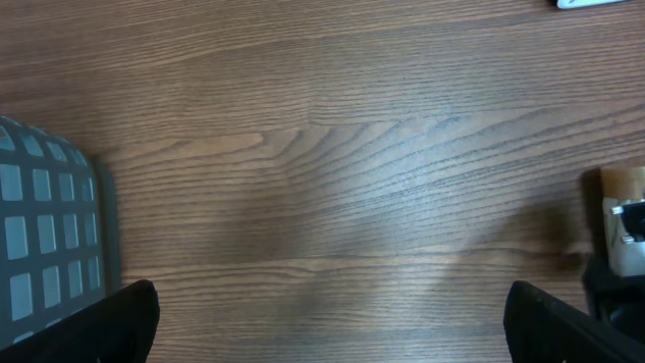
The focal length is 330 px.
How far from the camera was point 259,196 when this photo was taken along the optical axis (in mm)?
319

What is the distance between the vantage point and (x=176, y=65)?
0.335 m

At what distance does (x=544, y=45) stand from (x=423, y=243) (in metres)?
0.218

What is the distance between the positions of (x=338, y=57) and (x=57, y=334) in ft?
1.004

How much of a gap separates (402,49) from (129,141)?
0.285 meters

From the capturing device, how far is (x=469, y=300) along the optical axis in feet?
0.976

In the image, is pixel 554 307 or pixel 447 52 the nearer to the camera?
pixel 554 307

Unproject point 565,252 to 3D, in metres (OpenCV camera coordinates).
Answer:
(0.219, 0.064, 0.294)

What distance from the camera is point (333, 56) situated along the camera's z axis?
322 millimetres

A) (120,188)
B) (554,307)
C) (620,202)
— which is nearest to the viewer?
(554,307)

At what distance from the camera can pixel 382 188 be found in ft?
1.018

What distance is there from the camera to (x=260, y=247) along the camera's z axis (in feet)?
1.035

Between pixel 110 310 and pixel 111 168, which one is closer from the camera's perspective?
pixel 110 310

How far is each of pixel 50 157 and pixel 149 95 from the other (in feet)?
0.382

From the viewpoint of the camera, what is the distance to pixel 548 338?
2.70 inches

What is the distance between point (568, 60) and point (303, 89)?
25.0 cm

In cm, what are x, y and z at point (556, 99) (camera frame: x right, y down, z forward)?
(21.8, -7.6, 30.3)

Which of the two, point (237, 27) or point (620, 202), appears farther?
point (237, 27)

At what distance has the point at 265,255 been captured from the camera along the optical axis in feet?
1.032

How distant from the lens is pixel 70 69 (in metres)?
0.344

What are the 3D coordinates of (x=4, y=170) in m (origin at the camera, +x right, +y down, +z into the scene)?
(-0.195, -0.007, 0.203)

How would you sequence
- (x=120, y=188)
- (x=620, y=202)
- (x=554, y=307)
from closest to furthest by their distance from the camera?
(x=554, y=307), (x=620, y=202), (x=120, y=188)

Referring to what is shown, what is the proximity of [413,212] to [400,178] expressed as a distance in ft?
0.109
